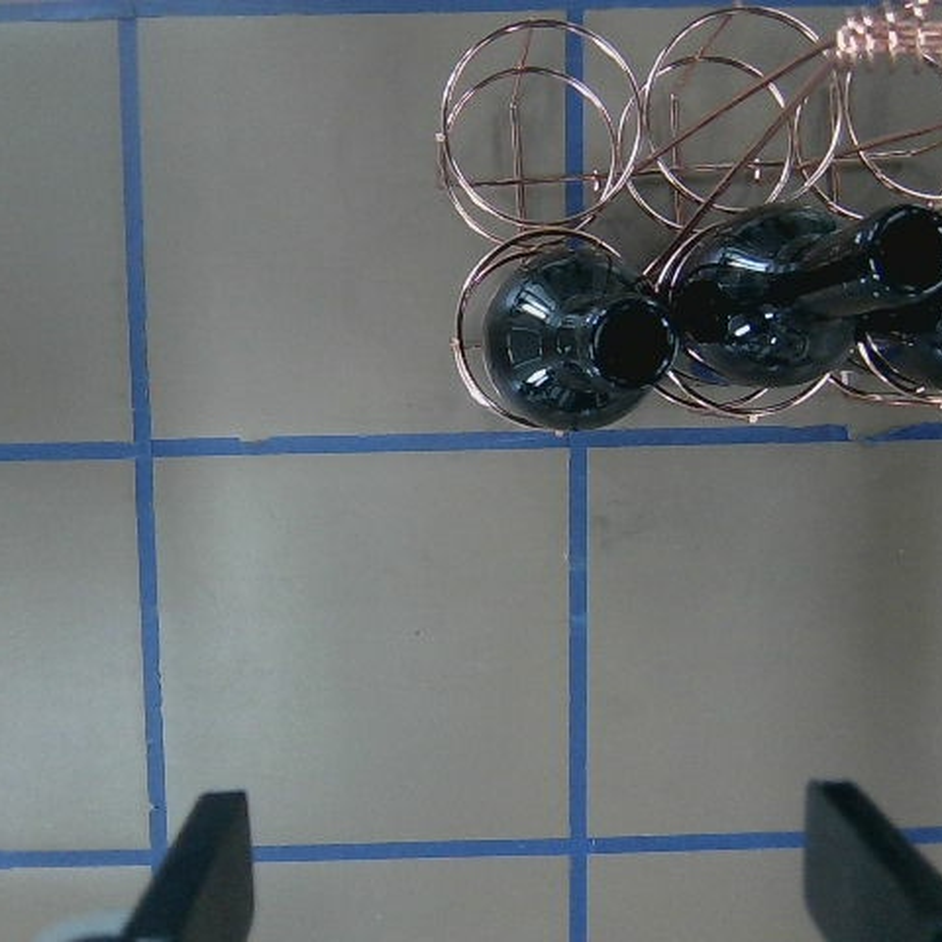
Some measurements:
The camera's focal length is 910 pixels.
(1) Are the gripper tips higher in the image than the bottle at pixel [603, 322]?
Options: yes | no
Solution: no
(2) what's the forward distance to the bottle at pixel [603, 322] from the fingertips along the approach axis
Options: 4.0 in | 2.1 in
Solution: 4.0 in
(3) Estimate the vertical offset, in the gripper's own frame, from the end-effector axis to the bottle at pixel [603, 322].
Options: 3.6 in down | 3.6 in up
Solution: 3.6 in up
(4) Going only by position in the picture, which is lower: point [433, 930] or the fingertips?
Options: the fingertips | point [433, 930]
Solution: point [433, 930]
